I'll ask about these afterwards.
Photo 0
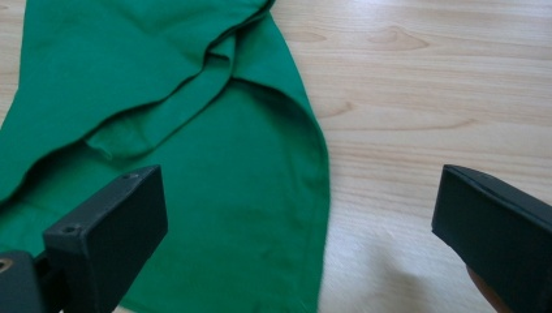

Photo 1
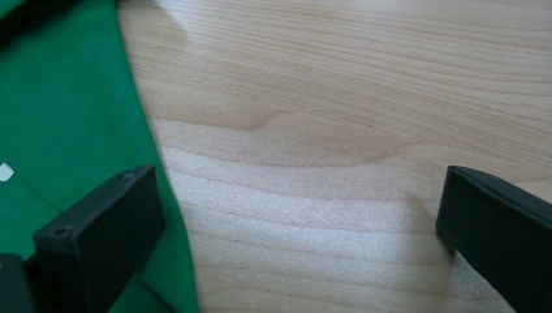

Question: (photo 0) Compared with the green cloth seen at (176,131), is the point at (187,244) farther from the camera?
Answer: no

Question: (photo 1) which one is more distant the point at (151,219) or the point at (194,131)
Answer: The point at (194,131) sits farther back.

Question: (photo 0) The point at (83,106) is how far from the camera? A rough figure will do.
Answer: Around 16 cm.

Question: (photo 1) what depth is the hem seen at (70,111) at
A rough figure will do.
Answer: The hem seen at (70,111) sits about 11 cm away.

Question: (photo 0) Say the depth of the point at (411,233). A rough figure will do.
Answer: Looks like 12 cm.

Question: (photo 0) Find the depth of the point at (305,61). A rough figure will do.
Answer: Around 18 cm.

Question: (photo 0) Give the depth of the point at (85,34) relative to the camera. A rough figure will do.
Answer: Roughly 19 cm.

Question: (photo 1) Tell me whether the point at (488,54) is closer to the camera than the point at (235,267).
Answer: no

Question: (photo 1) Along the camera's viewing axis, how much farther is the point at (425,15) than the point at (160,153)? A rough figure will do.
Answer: by 3 cm

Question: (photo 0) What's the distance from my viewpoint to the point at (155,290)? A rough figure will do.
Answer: 11 cm or so.

